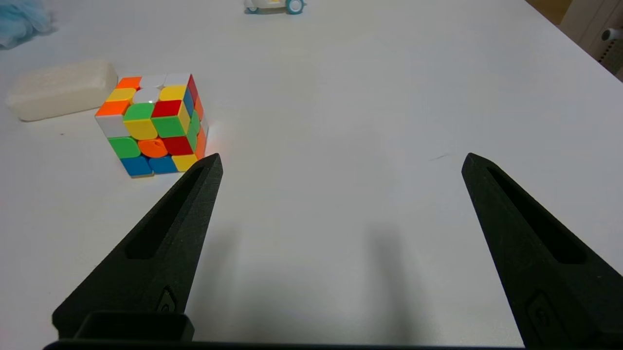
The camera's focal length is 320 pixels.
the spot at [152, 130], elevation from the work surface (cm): 4.7
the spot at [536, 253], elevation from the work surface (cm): 11.6
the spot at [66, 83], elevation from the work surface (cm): 2.8
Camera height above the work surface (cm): 18.5
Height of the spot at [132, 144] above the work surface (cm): 3.5
